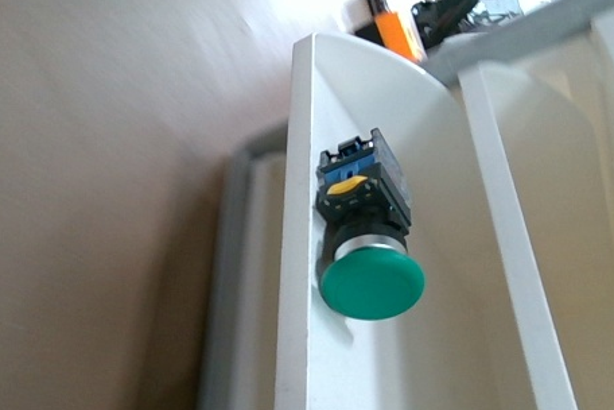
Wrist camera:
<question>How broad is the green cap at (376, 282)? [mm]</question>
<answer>The green cap at (376, 282) has a width of 38 millimeters.</answer>
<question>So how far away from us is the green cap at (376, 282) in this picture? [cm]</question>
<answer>From the viewpoint of this photo, the green cap at (376, 282) is 19.5 centimeters away.</answer>
